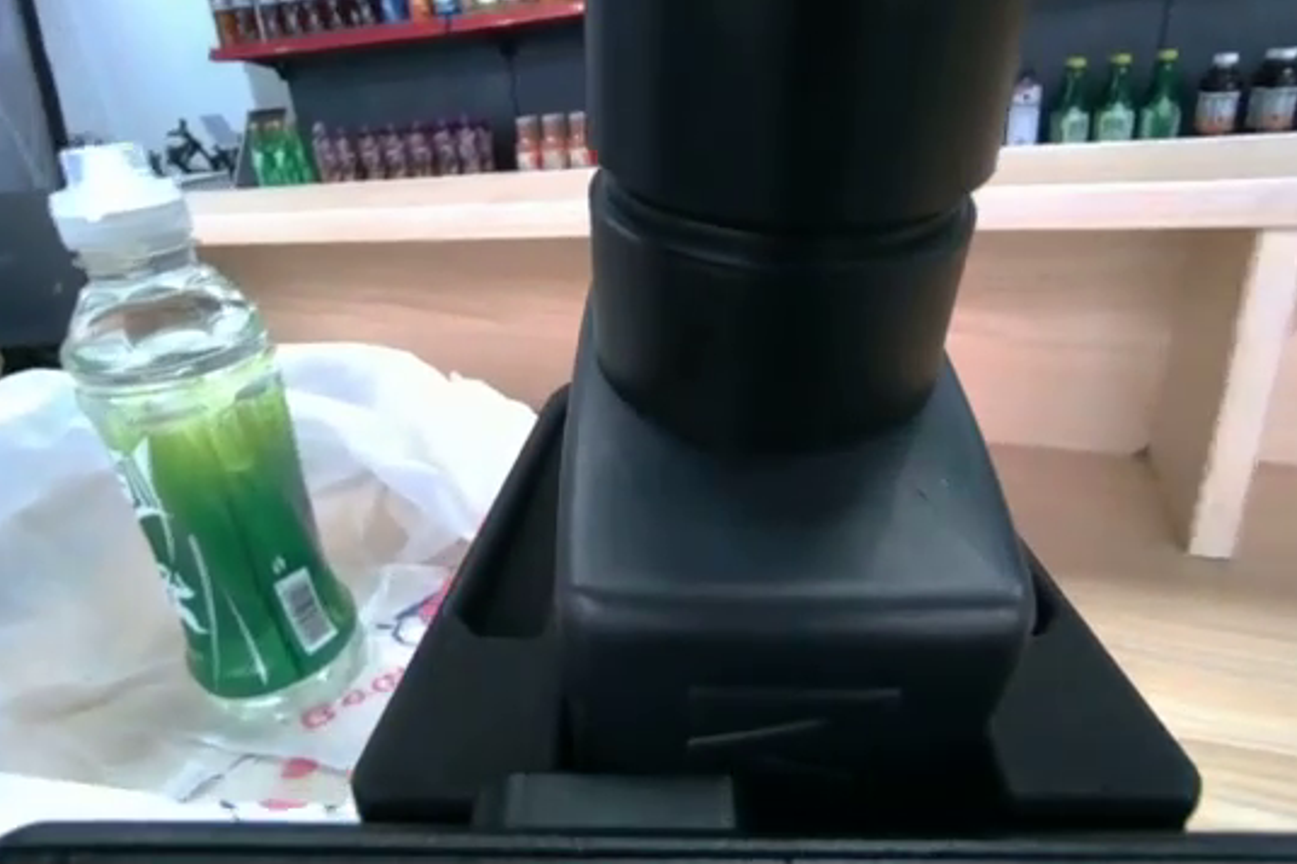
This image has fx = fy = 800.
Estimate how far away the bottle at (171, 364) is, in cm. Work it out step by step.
Real size: about 21.2 cm
Endpoints: (92, 173), (312, 702)
Apparent size = sqrt((312 - 92)^2 + (702 - 173)^2) = 573 px
Distance = focal length * real size / apparent size = 800 * 21.2 / 573 = 29.6 cm
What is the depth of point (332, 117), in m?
2.218
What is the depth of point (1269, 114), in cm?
140.3
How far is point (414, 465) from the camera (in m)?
0.391
